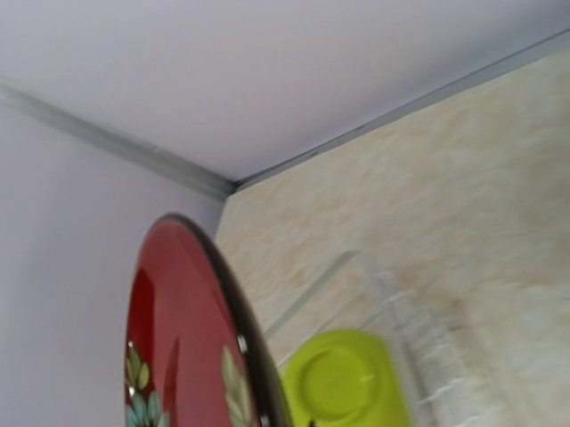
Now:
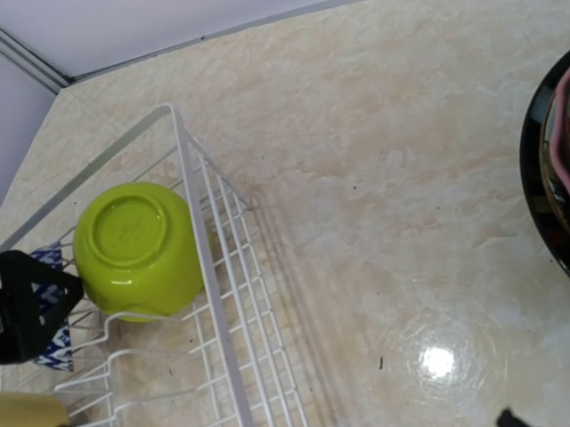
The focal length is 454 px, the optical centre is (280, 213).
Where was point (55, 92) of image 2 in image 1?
[223, 200]
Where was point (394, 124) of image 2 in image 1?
out of view
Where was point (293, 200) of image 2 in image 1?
[501, 316]
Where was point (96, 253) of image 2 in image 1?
[305, 413]
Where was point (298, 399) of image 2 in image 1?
out of view
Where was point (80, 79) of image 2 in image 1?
[244, 184]
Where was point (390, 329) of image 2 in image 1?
out of view
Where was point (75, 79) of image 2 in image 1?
[239, 184]
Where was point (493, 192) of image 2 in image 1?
out of view
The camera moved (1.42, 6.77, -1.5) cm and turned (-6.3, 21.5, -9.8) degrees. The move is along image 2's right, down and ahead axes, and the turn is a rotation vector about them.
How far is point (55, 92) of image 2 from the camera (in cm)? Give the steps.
In image 1: (223, 200)
Lens distortion: too large to triangulate
Depth by eye ~ 85.1 cm
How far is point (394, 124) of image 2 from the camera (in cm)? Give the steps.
In image 1: out of view, so can't triangulate
Depth by eye ~ 35.8 cm
